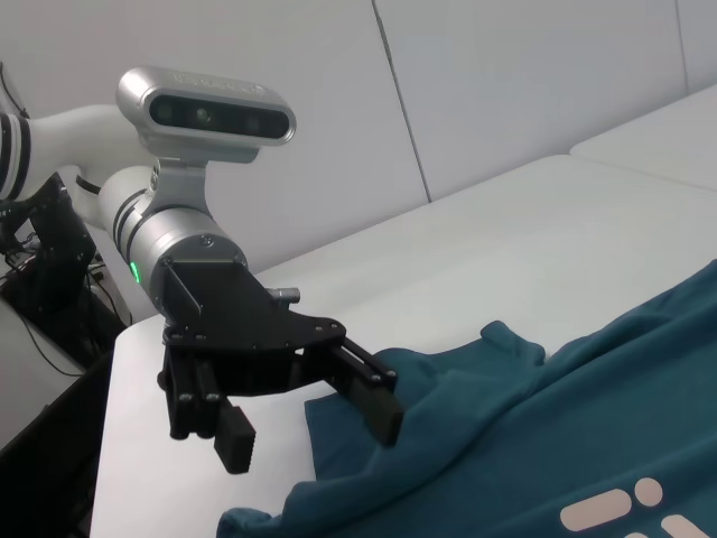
Input: Between the point at <573, 511> and the point at <672, 214>, what's closest to the camera?
Output: the point at <573, 511>
Input: How far away from the viewer does the point at <106, 317> sit? Roughly is fine.
Output: 142 cm
Input: depth of the point at <359, 495>
Roughly is fine.
Output: 40 cm
Input: distance camera the point at <72, 237>
Roughly is fine.
Output: 129 cm
Input: What's the depth to the point at <397, 226>? Roughly is fine.
Output: 83 cm
Input: Need depth of the point at <341, 184> from the camera. Roughly is fine.
Output: 85 cm
